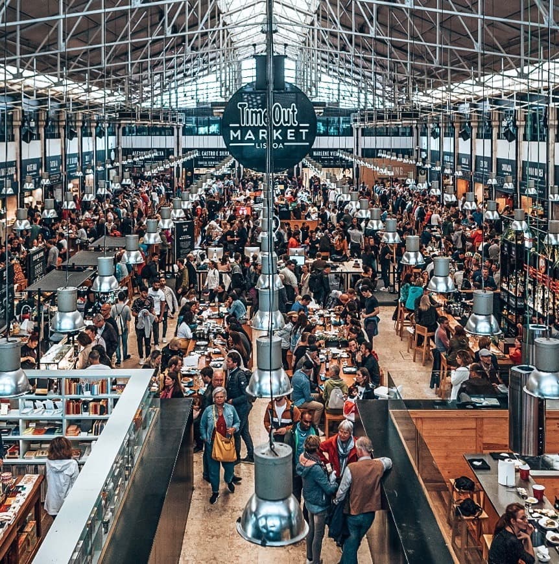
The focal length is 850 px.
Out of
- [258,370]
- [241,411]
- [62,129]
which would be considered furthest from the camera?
[62,129]

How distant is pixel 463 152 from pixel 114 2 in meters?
17.4

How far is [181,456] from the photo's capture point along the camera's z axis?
23.9ft

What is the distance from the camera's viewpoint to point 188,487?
7.75 meters

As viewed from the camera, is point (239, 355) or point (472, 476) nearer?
point (472, 476)

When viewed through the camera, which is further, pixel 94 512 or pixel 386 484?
pixel 386 484

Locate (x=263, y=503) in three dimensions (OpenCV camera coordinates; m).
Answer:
(-0.07, 0.92, 3.52)

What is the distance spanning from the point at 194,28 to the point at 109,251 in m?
12.8

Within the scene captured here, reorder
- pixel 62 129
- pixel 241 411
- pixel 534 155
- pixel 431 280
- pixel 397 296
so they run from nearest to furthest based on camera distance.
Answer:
pixel 241 411 → pixel 431 280 → pixel 397 296 → pixel 534 155 → pixel 62 129

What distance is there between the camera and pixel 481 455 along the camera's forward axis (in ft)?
24.1

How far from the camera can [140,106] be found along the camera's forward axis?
29.0m

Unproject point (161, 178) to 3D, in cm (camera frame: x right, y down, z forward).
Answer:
(-581, -511, 4191)

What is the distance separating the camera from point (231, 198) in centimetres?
3234

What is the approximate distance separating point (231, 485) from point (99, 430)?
1332 mm

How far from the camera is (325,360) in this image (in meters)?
10.4

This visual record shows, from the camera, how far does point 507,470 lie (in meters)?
6.70

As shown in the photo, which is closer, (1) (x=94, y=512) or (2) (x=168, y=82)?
(1) (x=94, y=512)

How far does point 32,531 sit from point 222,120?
3814 millimetres

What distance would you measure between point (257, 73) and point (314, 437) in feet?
9.64

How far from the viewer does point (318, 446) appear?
6.25 meters

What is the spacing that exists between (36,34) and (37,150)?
10.7m

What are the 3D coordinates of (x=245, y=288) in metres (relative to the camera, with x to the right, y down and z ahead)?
(-0.58, 0.10, 14.38)

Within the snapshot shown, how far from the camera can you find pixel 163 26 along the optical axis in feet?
77.3
